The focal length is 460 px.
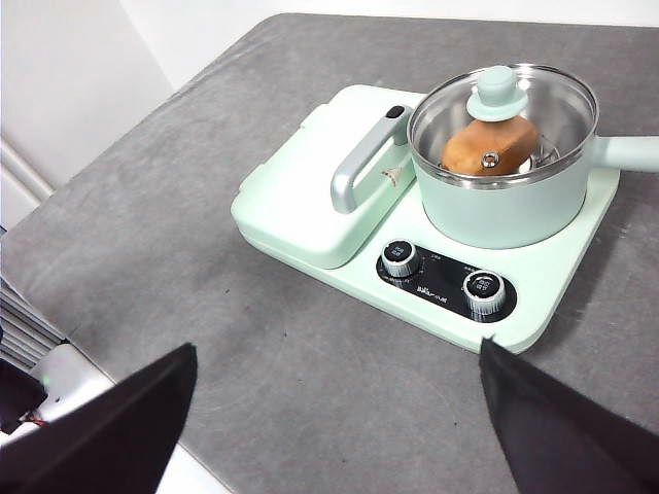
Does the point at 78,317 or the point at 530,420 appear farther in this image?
the point at 78,317

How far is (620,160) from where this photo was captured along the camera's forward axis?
1.275 ft

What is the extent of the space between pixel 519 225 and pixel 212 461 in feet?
1.163

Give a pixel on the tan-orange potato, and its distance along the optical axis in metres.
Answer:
(491, 144), 0.399 metres

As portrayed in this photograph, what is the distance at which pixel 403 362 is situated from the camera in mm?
447

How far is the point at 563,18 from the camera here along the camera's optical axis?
0.714 meters

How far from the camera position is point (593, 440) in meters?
0.075

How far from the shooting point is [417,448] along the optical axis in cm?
39.5

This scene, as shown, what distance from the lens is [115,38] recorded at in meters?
1.348

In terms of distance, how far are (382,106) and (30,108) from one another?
1110 millimetres

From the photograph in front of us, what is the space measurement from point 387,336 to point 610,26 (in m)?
0.579

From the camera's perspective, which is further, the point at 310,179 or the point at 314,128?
the point at 314,128

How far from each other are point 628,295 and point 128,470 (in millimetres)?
453

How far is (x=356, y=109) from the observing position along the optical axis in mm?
580

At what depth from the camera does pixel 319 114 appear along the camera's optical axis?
0.600 m

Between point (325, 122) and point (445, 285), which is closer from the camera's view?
point (445, 285)

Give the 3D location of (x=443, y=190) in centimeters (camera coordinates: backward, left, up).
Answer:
(-40.7, -9.2, 4.8)

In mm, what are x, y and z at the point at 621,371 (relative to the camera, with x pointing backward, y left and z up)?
(-387, -235, -104)
